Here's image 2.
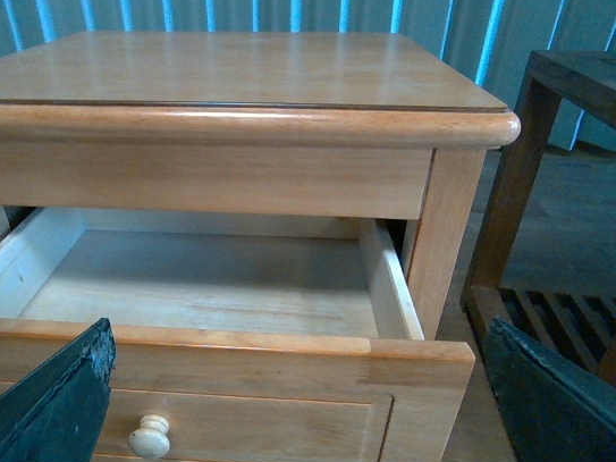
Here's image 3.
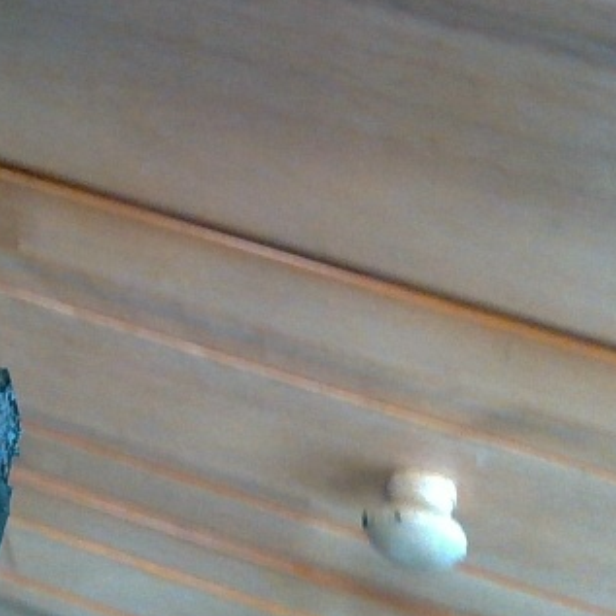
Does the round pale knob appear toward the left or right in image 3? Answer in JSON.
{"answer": "right"}

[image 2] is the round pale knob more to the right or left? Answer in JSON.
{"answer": "left"}

